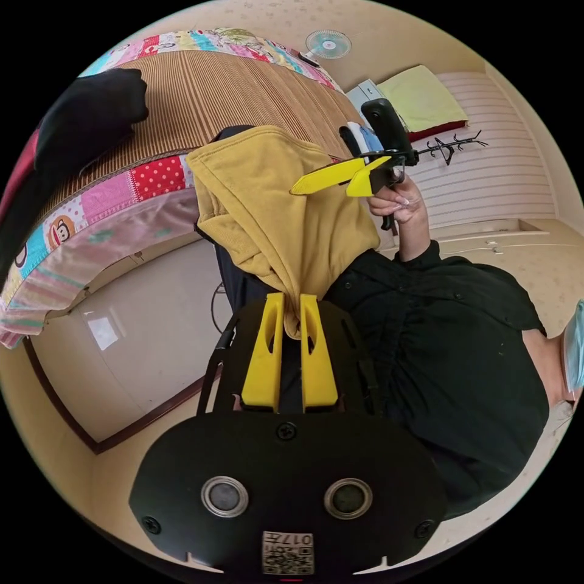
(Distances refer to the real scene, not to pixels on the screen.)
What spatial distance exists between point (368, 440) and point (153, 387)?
1.102 meters

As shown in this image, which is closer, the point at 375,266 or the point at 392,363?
the point at 392,363

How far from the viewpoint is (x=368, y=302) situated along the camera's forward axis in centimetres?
26.3

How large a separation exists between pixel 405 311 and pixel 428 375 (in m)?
0.100

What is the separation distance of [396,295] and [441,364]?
12.7 centimetres

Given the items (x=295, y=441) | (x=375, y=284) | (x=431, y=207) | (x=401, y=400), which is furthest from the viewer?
(x=431, y=207)

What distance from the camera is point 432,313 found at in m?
0.202

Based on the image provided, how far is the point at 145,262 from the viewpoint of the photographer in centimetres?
64.0

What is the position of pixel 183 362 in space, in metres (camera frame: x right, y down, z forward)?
(-0.619, 0.359, 0.790)

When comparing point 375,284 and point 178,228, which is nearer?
point 375,284

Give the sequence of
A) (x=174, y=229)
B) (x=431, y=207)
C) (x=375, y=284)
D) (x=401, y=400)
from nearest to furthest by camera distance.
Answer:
(x=401, y=400)
(x=375, y=284)
(x=174, y=229)
(x=431, y=207)

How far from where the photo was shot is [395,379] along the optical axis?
199mm

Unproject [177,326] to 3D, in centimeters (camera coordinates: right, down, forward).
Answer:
(-62.9, 15.3, 78.5)

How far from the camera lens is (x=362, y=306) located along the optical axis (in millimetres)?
264

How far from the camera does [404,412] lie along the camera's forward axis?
172 mm

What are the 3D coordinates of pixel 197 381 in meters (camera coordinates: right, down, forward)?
(-0.548, 0.470, 0.801)

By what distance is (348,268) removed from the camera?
31.9 centimetres

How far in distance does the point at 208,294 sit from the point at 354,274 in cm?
84.2

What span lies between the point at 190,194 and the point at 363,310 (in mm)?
461

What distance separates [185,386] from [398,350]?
105.1cm

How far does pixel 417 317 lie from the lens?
21.4 centimetres

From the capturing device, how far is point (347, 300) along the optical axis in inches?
11.20
